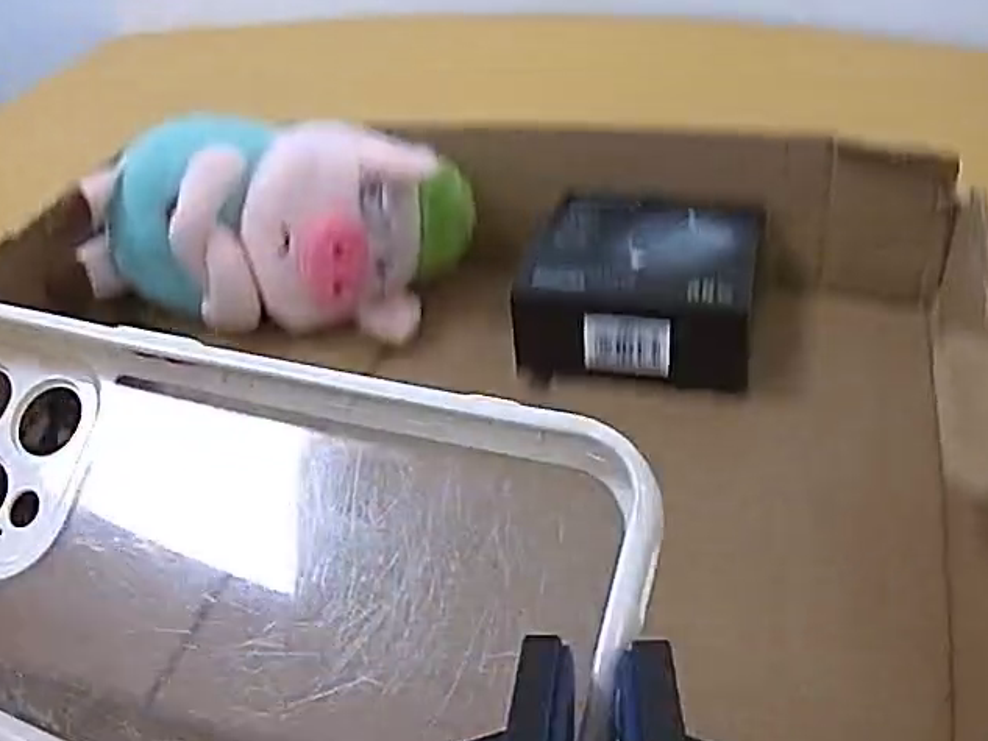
Would you mind estimating how wide the small black box at (628, 283) is, in meters? 0.099
nearer the camera? the pig plush at (238, 226) or the cardboard box at (852, 607) cardboard box
What distance is the small black box at (628, 283) from the camera at, in meters? 0.391
